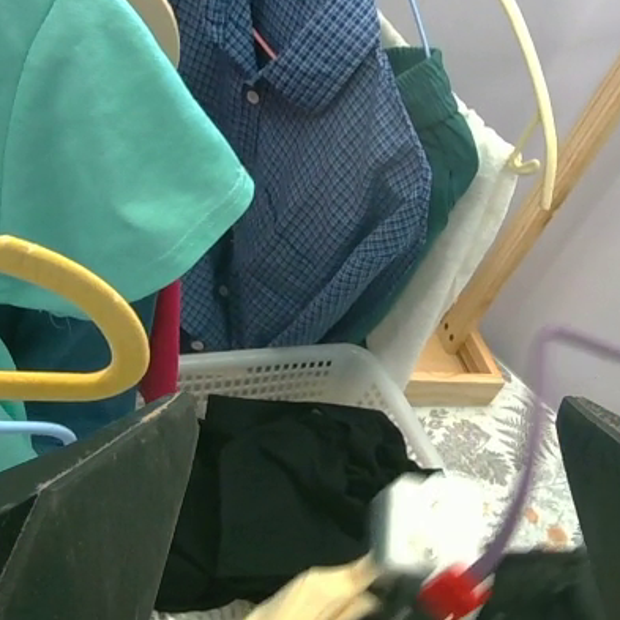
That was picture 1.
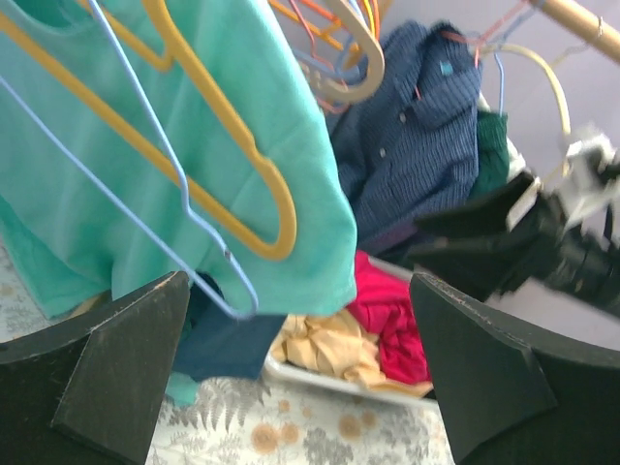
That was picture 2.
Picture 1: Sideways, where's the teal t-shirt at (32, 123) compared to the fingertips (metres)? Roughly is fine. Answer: 0.15 m to the left.
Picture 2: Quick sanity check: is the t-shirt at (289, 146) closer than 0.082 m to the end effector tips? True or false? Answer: False.
